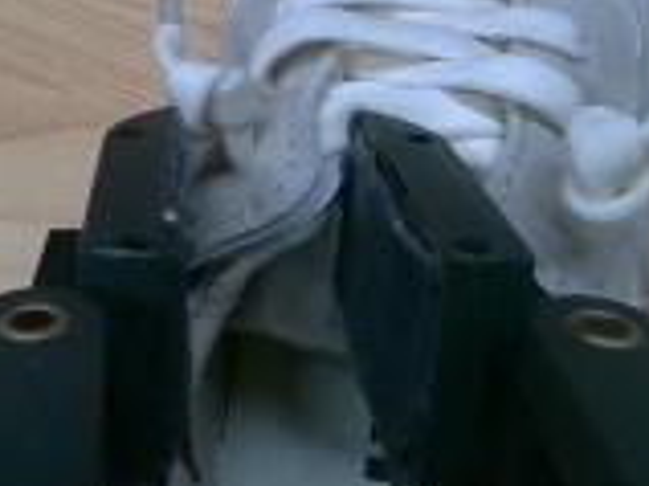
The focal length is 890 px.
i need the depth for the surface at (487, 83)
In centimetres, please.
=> About 10.8 centimetres
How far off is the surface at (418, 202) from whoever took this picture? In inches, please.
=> About 3.3 inches
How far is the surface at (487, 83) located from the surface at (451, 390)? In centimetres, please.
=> About 4.2 centimetres
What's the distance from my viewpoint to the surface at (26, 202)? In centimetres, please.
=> About 16.7 centimetres
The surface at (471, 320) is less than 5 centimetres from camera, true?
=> No
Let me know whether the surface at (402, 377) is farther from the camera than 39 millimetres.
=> Yes
